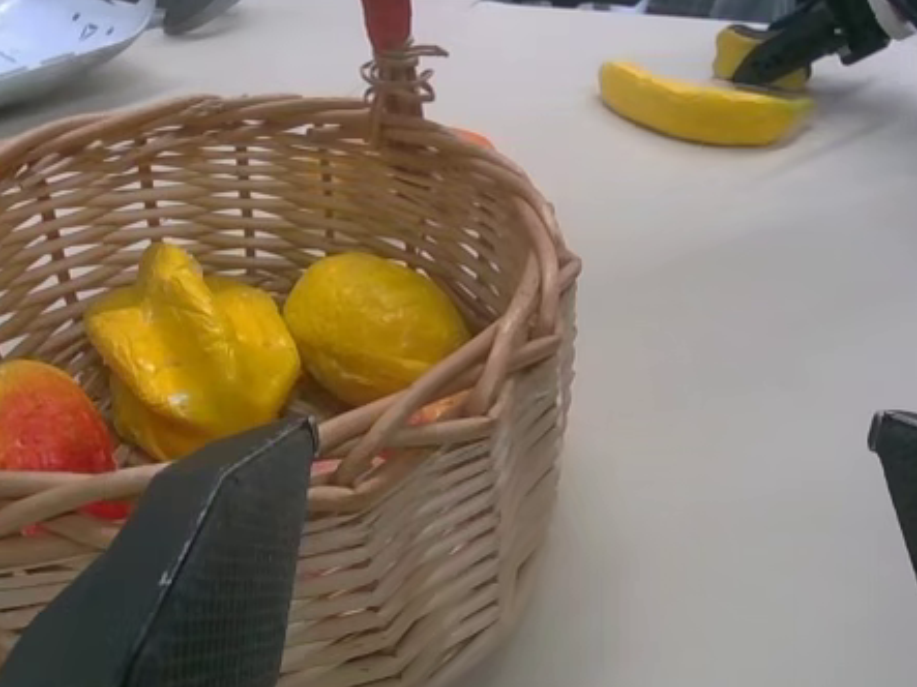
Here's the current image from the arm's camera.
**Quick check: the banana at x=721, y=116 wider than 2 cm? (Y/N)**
Y.

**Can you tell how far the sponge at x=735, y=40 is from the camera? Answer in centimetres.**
About 57.3 cm.

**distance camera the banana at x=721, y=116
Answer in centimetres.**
About 51.6 cm.

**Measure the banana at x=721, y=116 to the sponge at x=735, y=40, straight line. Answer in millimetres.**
About 97 mm.

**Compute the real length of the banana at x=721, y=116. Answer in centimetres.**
About 13.5 cm.

